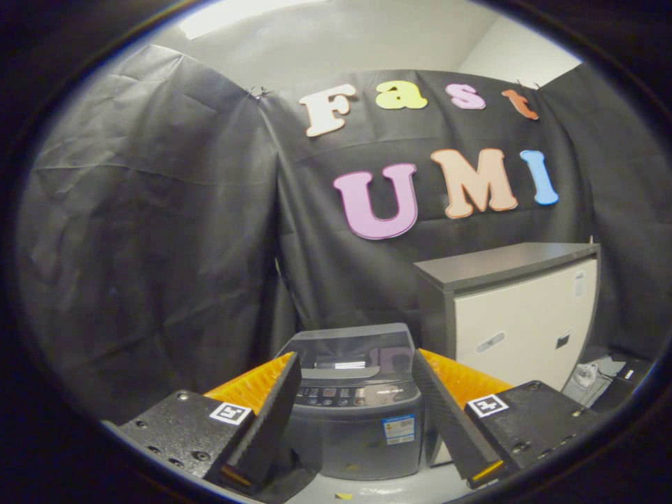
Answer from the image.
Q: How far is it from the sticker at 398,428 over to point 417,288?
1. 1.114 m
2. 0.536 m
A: 2
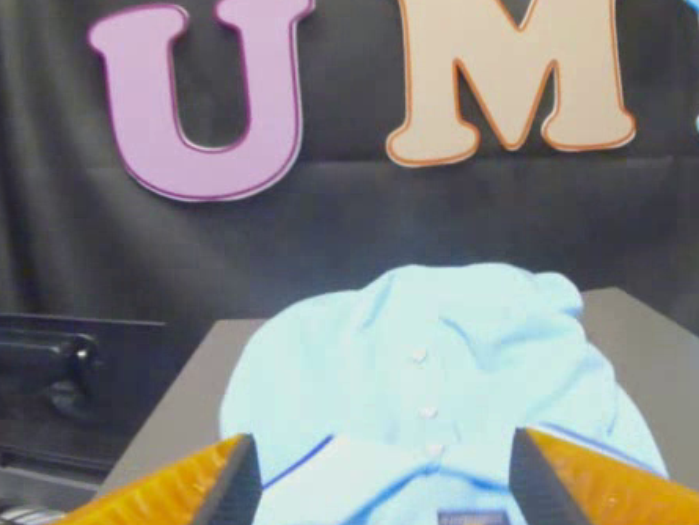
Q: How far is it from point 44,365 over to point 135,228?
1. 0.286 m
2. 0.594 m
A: 1
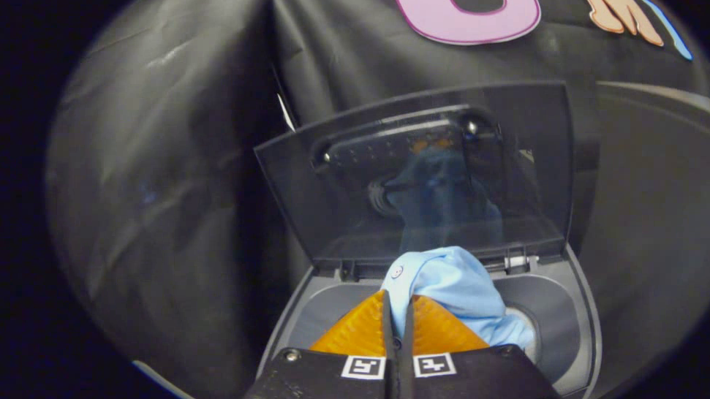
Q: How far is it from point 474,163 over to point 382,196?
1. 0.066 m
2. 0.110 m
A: 2
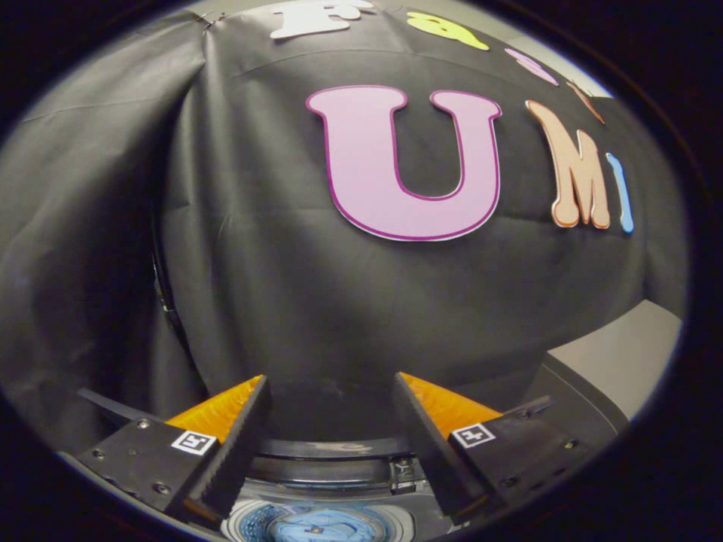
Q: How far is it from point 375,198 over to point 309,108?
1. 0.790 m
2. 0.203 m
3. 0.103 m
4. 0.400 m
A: 2
